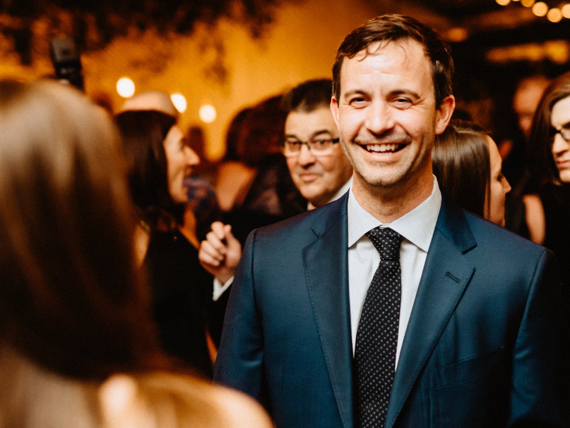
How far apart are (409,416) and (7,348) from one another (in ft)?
3.01

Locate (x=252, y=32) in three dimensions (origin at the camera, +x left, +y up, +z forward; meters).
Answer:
(0.23, 1.29, 6.01)

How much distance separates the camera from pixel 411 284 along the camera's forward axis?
1.65 metres

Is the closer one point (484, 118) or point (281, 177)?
point (281, 177)

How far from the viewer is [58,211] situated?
842 mm

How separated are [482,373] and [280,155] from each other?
190 cm

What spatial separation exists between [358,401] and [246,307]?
1.01 feet

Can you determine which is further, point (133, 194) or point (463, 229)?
point (133, 194)

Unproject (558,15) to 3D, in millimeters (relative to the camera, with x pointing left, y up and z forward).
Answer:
(-2114, 1527, 6551)

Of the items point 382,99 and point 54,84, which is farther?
point 382,99

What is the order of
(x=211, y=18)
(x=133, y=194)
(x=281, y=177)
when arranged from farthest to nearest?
(x=211, y=18) → (x=281, y=177) → (x=133, y=194)

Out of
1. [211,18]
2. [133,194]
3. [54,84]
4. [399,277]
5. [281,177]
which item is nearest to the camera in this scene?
[54,84]

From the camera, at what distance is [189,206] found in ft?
12.1

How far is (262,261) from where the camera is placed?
1.74 m

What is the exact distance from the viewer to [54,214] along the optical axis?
33.1 inches

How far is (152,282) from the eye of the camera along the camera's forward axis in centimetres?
263

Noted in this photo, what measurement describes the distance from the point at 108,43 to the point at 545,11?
132 inches

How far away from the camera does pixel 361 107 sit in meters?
1.71

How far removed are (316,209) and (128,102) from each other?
255 centimetres

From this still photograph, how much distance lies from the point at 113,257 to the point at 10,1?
4.77 m

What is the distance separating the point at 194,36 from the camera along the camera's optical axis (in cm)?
578

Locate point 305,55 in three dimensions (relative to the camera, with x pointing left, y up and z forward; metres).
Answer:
(-0.15, 1.16, 6.23)

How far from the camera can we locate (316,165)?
2744 mm
